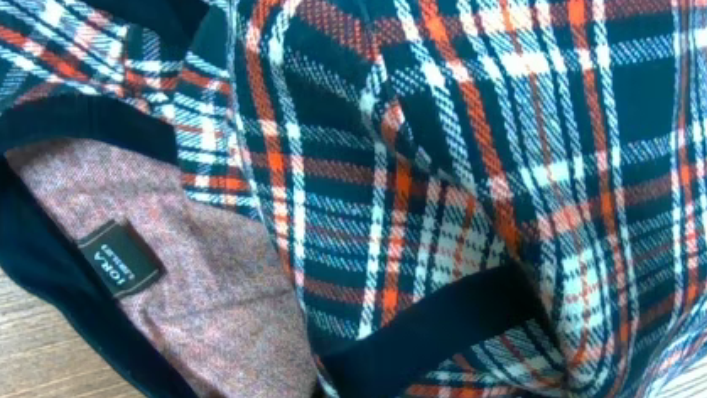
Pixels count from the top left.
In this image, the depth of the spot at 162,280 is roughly 0.240 meters.
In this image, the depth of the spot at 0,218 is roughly 0.209 meters.
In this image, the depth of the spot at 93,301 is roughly 0.223 meters.
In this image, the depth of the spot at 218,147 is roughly 0.226 meters.
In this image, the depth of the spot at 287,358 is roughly 0.257 meters.
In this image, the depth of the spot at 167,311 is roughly 0.241 meters.
